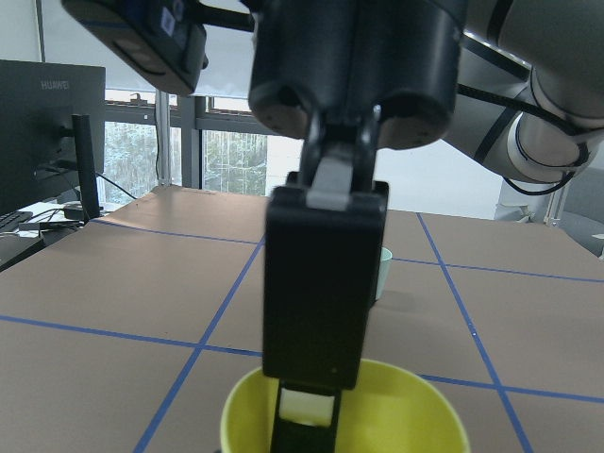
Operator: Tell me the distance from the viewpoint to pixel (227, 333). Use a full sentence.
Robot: The distance between the lens and pixel (227, 333) is 634 millimeters.
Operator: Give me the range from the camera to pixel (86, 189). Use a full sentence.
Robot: The camera sees pixel (86, 189) at a depth of 1105 millimeters.
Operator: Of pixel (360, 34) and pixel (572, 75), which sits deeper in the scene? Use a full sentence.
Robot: Out of pixel (360, 34) and pixel (572, 75), the one further from the camera is pixel (572, 75).
